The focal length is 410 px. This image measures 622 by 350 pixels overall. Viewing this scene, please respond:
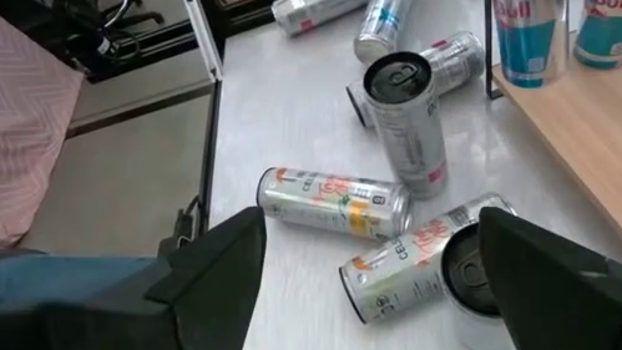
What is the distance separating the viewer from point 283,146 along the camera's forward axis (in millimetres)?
532

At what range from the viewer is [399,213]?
365mm

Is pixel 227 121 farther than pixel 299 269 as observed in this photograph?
Yes

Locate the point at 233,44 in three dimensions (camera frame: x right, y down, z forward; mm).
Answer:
(-132, -226, 698)

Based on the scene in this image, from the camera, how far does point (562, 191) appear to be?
37.7 cm

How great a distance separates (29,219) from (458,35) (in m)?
2.063

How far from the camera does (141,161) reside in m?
1.827

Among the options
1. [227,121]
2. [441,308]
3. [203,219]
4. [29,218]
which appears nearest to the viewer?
[441,308]

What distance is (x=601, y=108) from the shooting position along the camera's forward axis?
0.355m

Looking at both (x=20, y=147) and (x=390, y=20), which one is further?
(x=20, y=147)

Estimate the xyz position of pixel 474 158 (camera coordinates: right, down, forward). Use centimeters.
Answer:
(17.8, -1.8, 42.8)

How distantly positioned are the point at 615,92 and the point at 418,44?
257mm

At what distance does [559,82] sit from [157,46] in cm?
64.0

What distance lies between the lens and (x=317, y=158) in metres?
0.502

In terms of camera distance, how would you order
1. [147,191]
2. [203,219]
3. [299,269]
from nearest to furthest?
1. [299,269]
2. [203,219]
3. [147,191]

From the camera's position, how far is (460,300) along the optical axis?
0.217m

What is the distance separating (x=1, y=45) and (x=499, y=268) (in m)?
2.531

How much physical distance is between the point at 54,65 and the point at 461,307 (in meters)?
2.574

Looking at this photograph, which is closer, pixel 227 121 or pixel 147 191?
pixel 227 121

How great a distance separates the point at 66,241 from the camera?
1721 mm

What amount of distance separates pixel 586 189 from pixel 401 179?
15.9 cm

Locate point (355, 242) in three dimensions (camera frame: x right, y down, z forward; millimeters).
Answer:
(48, 70, 424)

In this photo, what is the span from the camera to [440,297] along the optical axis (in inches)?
14.43
